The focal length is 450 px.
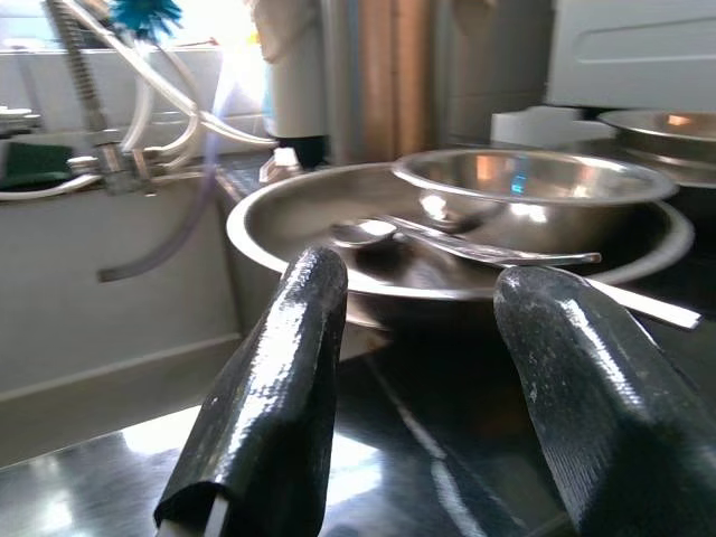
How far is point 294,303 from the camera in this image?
7.3 centimetres

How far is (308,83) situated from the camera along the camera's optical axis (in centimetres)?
45.9

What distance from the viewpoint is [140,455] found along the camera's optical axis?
0.405 feet

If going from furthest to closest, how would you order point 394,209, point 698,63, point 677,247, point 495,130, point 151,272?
point 495,130 > point 151,272 > point 698,63 > point 394,209 > point 677,247

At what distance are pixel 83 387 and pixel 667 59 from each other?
75.2cm

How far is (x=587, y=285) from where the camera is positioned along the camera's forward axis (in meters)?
0.078

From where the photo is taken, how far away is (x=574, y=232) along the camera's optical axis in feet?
0.608

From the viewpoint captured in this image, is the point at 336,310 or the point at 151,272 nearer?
the point at 336,310

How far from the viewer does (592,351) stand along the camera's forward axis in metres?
0.064

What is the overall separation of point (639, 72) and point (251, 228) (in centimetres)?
48.0

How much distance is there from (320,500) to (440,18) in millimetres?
395

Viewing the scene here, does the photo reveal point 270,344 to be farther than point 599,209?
No

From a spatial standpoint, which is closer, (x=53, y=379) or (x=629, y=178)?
(x=629, y=178)

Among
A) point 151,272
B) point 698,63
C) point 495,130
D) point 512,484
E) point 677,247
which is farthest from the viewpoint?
point 495,130

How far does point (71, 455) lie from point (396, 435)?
9.0 cm

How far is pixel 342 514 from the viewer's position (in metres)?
0.105

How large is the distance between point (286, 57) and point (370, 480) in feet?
1.393

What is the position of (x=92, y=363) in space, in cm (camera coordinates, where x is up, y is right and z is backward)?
(-12.9, -33.4, -56.2)

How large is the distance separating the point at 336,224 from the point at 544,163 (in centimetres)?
12.4

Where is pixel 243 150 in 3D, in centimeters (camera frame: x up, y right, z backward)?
(13.2, -13.7, -53.9)

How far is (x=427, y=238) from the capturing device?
0.217 metres

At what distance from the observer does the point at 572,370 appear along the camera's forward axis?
0.067 metres

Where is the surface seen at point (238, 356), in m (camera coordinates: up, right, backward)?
(-0.014, -0.017, -0.066)
